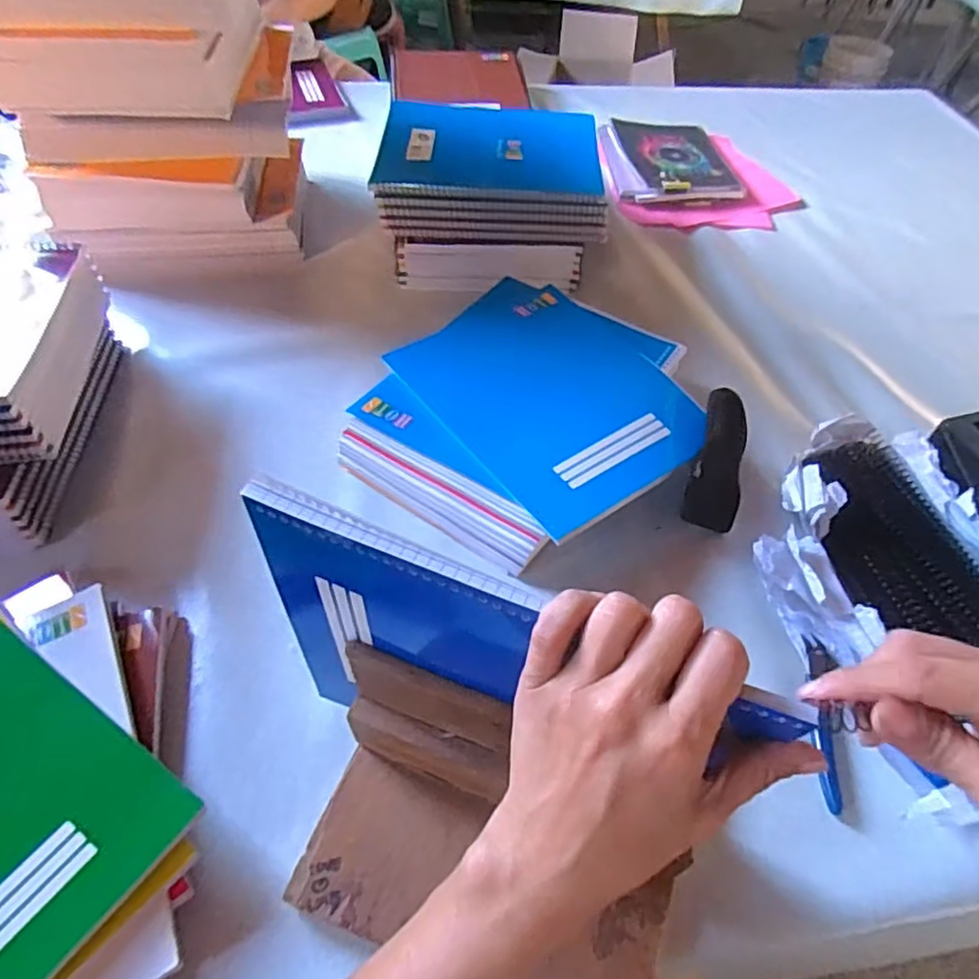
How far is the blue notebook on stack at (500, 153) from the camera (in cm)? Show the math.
Endpoints: (379, 143), (598, 152)
Actual size ≈ 25.4 cm
Size in pixels = √((598 − 379)² + (152 − 143)²) = 219 px
Focal length ≈ 630 px
Depth = focal length × actual size / size in pixels = 630 × 25.4 / 219 = 73.1 cm
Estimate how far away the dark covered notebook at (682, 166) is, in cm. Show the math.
Endpoints: (608, 165), (738, 176)
Actual size ≈ 19.5 cm
Size in pixels = √((738 − 608)² + (176 − 165)²) = 130 px
Depth = focal length × actual size / size in pixels = 630 × 19.5 / 130 = 94.5 cm
